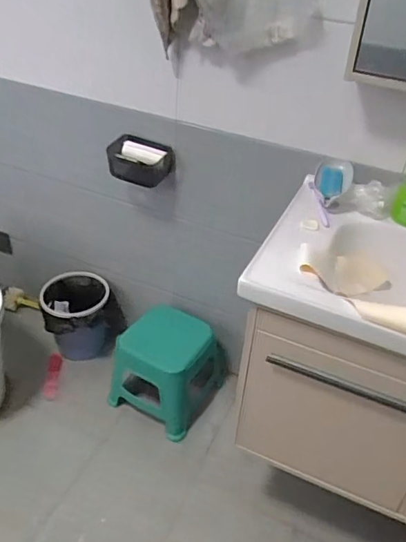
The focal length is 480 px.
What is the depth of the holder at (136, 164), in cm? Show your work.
Edge pixels: (106, 150), (173, 170)
Physical span ≈ 18.5 cm
Apparent span = √((173 − 106)² + (170 − 150)²) = 70 px
Depth = focal length × physical span / apparent span = 480 × 18.5 / 70 = 126.9 cm
